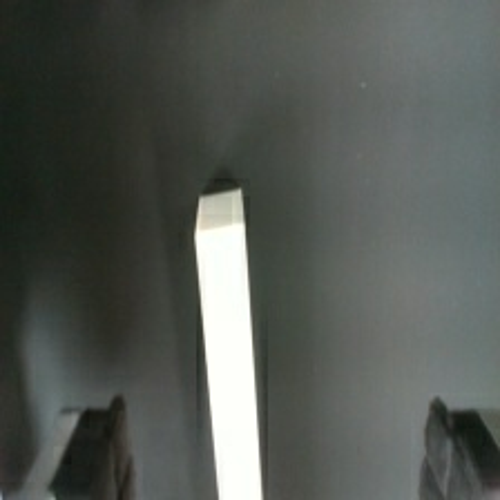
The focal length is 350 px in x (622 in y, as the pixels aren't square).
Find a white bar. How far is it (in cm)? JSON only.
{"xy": [222, 242], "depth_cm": 14.7}
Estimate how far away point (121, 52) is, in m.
0.157
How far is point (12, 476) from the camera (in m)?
0.196
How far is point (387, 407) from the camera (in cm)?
20.8
